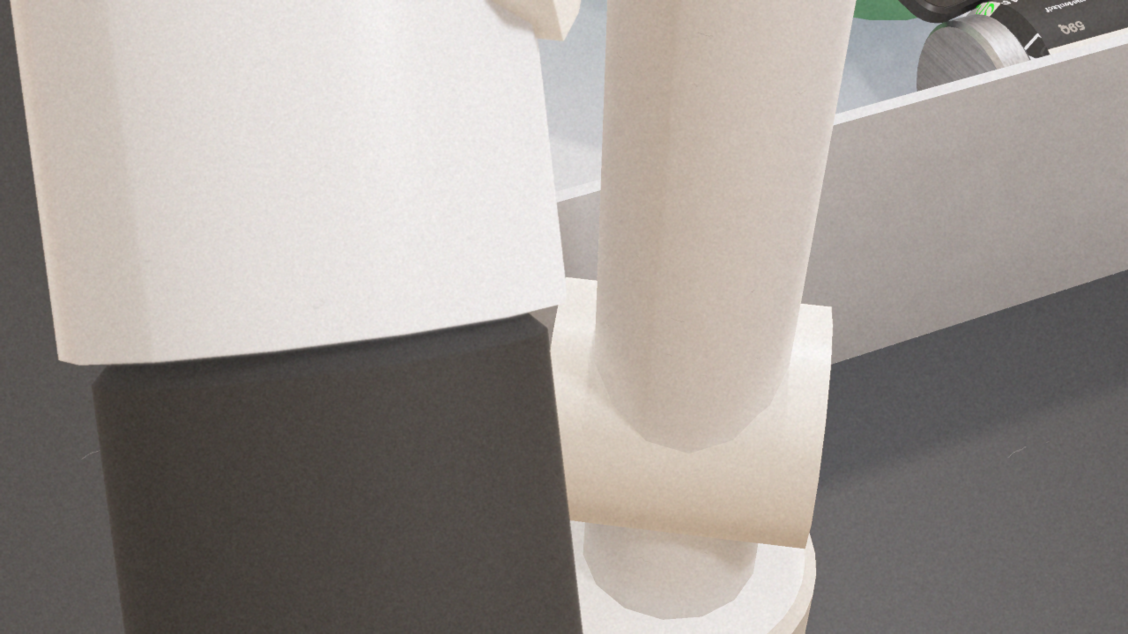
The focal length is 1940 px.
Quick sanity check: the spot at pixel (1065, 212) more than 900 mm out from the camera?
(A) Yes
(B) No
B
The spot at pixel (55, 492) is further than the spot at pixel (208, 487) by how much?
(A) 1038 mm
(B) 701 mm
(C) 1537 mm
(D) 473 mm
D
From this vantage point, how far off is the spot at pixel (756, 215)?
(A) 446 mm
(B) 285 mm
A
What is the distance between the camera and the spot at pixel (773, 393)?
(A) 970 mm
(B) 522 mm
B
